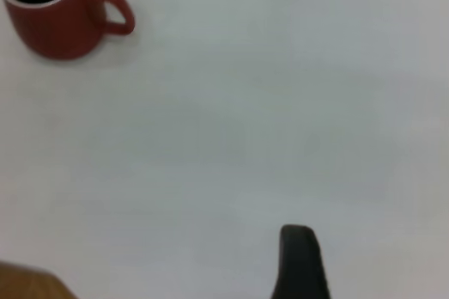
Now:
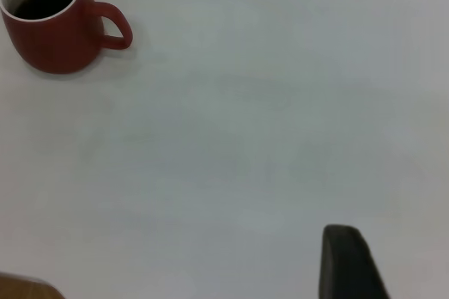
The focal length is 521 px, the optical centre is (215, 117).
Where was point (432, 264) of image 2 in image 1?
[437, 254]
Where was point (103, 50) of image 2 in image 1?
[105, 35]
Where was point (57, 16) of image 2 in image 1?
[58, 2]
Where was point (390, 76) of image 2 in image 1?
[397, 64]
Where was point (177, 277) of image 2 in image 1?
[180, 266]
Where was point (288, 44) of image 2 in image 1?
[294, 30]
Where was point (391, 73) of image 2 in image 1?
[398, 60]
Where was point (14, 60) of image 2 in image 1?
[16, 46]
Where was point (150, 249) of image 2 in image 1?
[153, 237]
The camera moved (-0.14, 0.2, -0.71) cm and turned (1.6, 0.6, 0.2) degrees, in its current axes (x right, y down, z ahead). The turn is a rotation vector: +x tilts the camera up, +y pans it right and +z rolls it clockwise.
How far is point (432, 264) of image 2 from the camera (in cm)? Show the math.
Same point in image 1: (437, 254)
Lens distortion: small
With the camera's turn undone = (437, 254) rotated by (-1.6, -0.6, -0.2) degrees = (433, 268)
Parallax in y = 268 − 264 = 4 px, too small to triangulate
Depth ≈ 47.7 cm
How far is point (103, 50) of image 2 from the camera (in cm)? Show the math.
Same point in image 1: (105, 35)
Lens distortion: small
With the camera's turn undone = (105, 35) rotated by (-1.6, -0.6, -0.2) degrees = (99, 50)
Parallax in x = 99 − 103 = -4 px, too small to triangulate
Depth ≈ 59.5 cm
